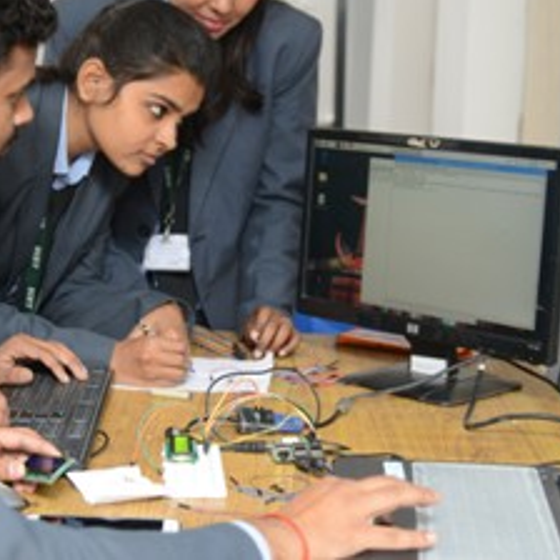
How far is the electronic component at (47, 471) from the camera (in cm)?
149.0
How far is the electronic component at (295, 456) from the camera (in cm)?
165.2
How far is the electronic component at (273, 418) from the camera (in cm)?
179.0
